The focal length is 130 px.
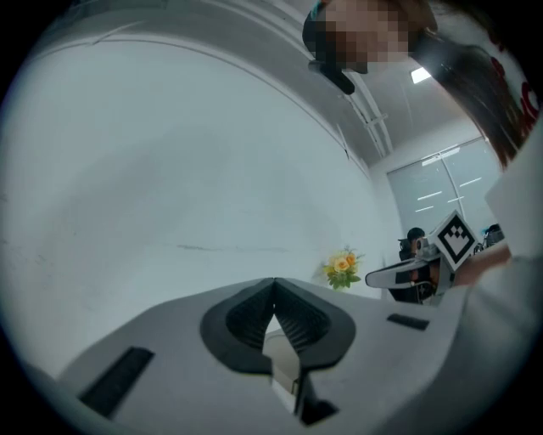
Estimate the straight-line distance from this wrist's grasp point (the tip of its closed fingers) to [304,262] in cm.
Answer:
38.1

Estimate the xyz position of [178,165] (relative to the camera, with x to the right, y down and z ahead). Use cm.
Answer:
(-23.9, -13.2, 27.1)

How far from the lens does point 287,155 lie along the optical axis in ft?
1.777

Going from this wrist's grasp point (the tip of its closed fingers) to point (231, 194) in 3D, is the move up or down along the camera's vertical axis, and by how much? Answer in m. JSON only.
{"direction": "up", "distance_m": 0.114}

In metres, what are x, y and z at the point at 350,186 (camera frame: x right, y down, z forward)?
(0.687, -0.265, 1.001)

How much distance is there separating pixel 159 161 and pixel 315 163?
2.311 feet

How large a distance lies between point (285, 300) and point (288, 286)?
0.010 m

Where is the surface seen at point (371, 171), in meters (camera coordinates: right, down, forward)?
(1.922, -0.886, 2.045)

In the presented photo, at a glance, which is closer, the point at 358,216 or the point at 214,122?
the point at 214,122

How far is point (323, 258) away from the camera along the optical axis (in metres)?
0.533

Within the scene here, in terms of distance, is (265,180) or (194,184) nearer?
(194,184)

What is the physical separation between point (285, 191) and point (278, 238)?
0.595 feet

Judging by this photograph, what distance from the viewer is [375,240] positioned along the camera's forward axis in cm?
122.6

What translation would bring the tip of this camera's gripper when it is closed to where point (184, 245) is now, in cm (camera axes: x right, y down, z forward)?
(-20.3, 1.2, 13.9)

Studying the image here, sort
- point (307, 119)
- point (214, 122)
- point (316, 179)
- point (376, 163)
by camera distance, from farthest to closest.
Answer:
point (376, 163), point (307, 119), point (316, 179), point (214, 122)

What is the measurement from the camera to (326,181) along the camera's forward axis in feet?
2.329

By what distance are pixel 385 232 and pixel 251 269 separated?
93.61 inches

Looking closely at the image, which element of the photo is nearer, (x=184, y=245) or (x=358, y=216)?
(x=184, y=245)

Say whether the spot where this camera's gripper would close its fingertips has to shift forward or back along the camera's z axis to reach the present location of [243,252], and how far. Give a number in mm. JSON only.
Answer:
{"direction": "forward", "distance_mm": 220}

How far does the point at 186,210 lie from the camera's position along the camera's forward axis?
0.877 ft

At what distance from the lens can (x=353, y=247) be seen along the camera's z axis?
0.762 metres

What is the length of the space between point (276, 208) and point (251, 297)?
14.61 inches

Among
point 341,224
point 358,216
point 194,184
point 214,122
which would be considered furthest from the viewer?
point 358,216

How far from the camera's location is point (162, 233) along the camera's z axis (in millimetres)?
226

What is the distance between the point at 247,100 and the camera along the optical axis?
47.7 centimetres

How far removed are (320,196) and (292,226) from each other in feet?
0.910

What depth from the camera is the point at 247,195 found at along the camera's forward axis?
0.376m
